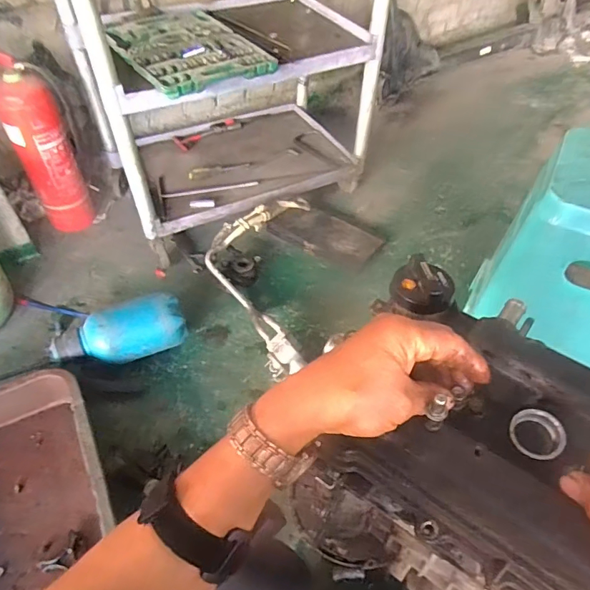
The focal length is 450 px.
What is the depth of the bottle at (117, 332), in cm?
99.1
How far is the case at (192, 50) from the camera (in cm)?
103.5
